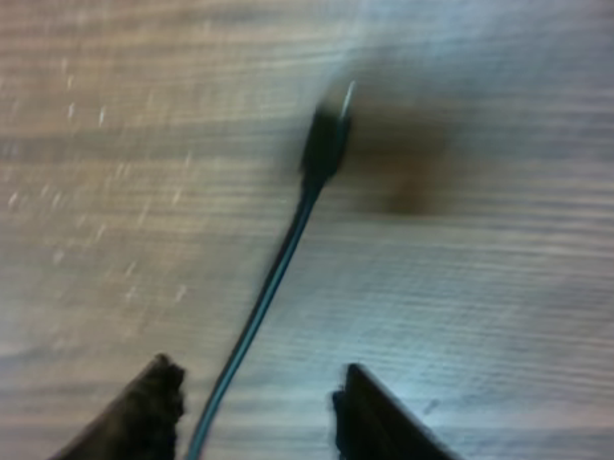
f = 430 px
What depth would a depth sensor at the camera report for the spot at pixel (191, 349)? Answer in mm. -> 164 millimetres.
What depth would a depth sensor at the camera report for the spot at pixel (4, 321)? Answer in mm. -> 180 millimetres.
What depth would a depth sensor at the camera report for the spot at pixel (608, 231)? Answer in mm. -> 127 millimetres.
What depth would a depth sensor at the camera report for the spot at pixel (70, 391)? Answer in mm. -> 183 millimetres.
What depth would a depth sensor at the camera report for the spot at pixel (227, 333)? Answer in mm. -> 159 millimetres.
What depth would a depth sensor at the camera report for the spot at pixel (97, 399)? Answer in mm. -> 181 millimetres.
How far would I have to move to get from the spot at pixel (227, 333) to the spot at pixel (70, 391) in a straight line? Answer in mm. -> 86 millimetres.
